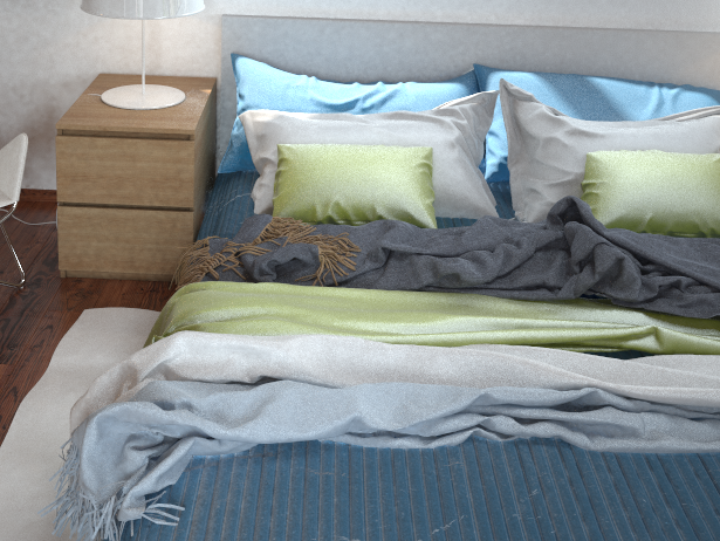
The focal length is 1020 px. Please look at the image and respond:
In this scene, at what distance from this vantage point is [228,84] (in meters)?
3.60

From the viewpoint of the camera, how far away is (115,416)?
6.38ft

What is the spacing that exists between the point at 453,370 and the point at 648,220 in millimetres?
1014

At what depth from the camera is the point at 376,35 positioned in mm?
3536

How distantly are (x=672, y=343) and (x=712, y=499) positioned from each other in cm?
45

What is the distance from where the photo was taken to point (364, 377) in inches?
87.3

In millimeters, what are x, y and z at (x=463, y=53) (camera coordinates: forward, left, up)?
(3572, -369, 756)

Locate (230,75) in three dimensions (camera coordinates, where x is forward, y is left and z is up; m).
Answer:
(3.59, 0.46, 0.68)

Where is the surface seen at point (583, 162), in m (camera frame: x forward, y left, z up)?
(3.09, -0.66, 0.32)

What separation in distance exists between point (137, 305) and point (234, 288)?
0.80 m

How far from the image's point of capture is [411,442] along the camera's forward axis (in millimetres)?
2072

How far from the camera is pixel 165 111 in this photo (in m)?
3.20

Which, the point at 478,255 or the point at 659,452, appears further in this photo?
the point at 478,255

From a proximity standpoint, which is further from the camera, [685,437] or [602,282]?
[602,282]

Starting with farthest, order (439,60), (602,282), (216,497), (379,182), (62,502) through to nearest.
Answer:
1. (439,60)
2. (379,182)
3. (602,282)
4. (62,502)
5. (216,497)

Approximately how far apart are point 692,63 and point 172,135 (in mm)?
1843

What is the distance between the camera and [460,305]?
96.9 inches

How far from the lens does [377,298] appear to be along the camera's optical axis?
8.07ft

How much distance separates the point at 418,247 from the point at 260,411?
29.7 inches

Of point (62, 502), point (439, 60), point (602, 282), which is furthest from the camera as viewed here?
point (439, 60)

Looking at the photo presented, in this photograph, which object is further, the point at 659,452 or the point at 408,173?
the point at 408,173

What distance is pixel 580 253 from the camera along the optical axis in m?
2.49

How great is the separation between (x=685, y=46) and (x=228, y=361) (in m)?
2.22
